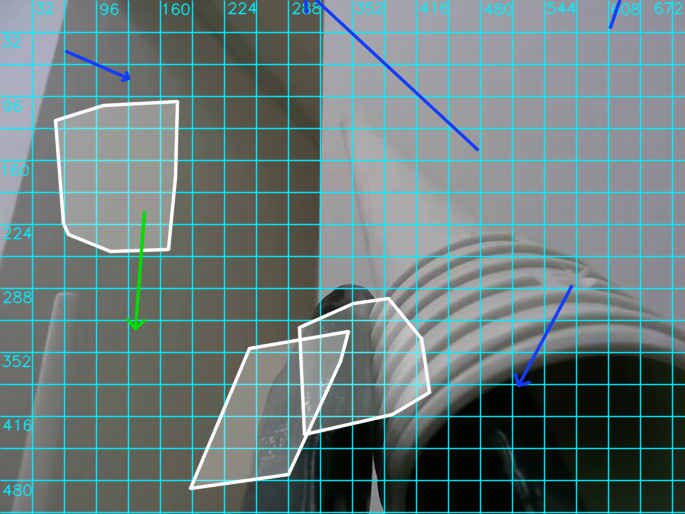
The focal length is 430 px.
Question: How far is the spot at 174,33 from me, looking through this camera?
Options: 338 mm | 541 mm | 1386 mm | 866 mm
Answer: 866 mm

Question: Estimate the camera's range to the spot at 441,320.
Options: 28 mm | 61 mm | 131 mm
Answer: 61 mm

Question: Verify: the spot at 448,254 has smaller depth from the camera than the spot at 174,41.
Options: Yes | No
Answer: Yes

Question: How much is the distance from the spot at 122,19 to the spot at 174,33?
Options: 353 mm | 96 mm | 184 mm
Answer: 96 mm

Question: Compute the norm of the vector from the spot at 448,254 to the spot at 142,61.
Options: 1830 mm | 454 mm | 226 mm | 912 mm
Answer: 912 mm

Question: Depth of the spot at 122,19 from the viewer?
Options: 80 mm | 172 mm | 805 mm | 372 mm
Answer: 805 mm

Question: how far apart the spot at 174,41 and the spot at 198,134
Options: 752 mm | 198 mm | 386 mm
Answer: 198 mm

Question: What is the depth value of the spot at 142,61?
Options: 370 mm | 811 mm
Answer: 811 mm

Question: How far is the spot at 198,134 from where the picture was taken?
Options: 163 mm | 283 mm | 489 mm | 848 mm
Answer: 848 mm

